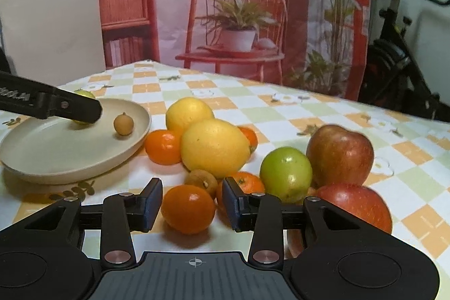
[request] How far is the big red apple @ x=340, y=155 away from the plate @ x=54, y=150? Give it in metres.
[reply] 0.306 m.
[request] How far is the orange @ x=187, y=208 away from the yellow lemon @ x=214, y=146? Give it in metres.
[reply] 0.064 m.
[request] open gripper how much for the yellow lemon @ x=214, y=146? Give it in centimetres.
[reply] 6.3 cm.
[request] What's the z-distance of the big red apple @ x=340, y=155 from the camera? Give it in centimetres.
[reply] 17.9 cm.
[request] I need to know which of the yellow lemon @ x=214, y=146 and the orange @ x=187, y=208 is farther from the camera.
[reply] The yellow lemon.
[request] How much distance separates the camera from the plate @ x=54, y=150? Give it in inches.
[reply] 11.0 in.
